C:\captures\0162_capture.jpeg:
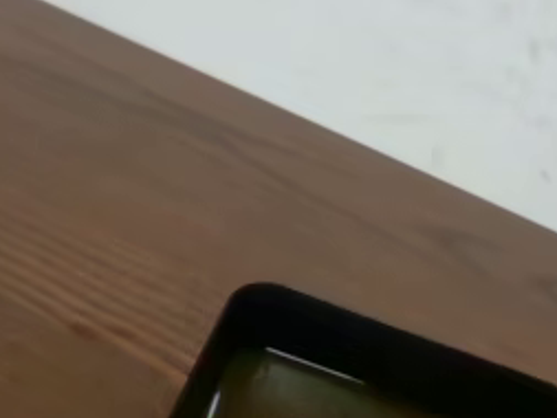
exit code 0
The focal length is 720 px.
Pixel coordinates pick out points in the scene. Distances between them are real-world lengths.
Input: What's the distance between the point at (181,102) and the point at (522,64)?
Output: Approx. 0.274 m
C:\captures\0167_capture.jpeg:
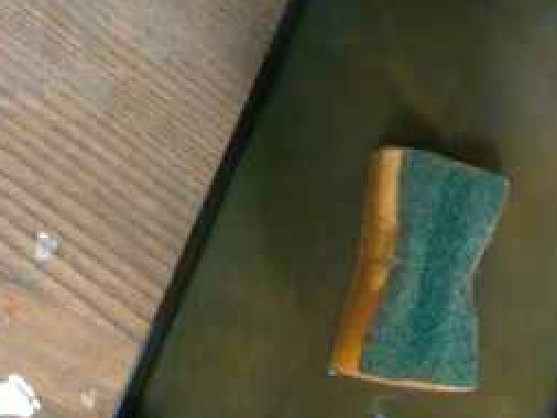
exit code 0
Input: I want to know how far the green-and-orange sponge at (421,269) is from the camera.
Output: Approx. 0.271 m
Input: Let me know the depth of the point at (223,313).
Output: Approx. 0.287 m
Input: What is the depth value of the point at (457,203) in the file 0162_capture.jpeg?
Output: Approx. 0.582 m
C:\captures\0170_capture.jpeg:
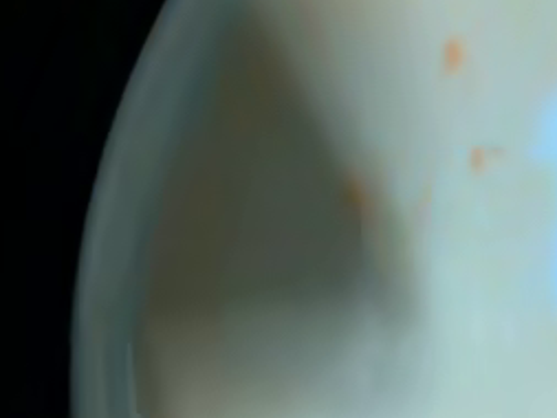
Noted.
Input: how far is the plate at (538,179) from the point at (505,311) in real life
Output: Approx. 0.027 m
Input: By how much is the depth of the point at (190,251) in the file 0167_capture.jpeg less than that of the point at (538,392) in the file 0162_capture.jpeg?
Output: 0.057 m
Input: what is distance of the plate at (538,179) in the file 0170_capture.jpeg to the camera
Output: Approx. 0.136 m
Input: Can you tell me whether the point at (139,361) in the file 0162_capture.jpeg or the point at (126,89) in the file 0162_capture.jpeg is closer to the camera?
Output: The point at (139,361) in the file 0162_capture.jpeg
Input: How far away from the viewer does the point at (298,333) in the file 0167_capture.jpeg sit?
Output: Approx. 0.292 m
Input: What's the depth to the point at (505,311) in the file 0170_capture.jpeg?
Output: Approx. 0.137 m
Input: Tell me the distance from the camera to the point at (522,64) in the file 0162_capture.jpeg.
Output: Approx. 0.552 m
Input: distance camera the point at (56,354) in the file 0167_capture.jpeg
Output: Approx. 0.281 m
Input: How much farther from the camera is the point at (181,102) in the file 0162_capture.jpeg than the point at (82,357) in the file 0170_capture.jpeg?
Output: 0.487 m
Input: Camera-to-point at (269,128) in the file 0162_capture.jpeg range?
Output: Approx. 0.598 m
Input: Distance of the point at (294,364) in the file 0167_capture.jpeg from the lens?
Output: Approx. 0.291 m
